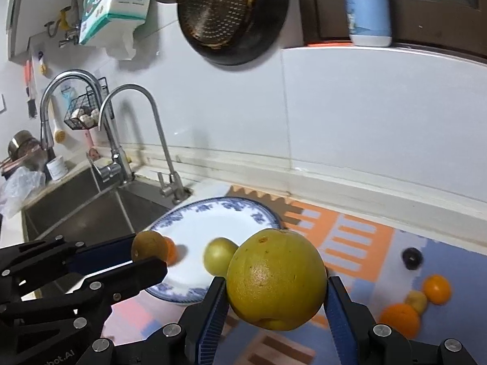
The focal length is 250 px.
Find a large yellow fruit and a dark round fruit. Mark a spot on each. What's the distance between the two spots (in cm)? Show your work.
Large yellow fruit: at (277, 280), depth: about 10.0 cm
Dark round fruit: at (412, 257), depth: about 26.5 cm
Difference in the image plane: about 16.3 cm
Depth difference = 26.5 - 10.0 = 16.5 cm
Distance = sqrt(difference in the image plane^2 + depth difference^2) = sqrt(16.3^2 + 16.5^2) = 23.2 cm
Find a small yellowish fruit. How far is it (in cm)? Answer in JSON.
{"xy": [417, 299], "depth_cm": 21.3}
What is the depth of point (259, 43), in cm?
30.5
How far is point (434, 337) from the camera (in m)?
0.195
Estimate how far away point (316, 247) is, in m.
0.327
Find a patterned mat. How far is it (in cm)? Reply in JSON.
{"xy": [477, 301], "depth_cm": 21.3}
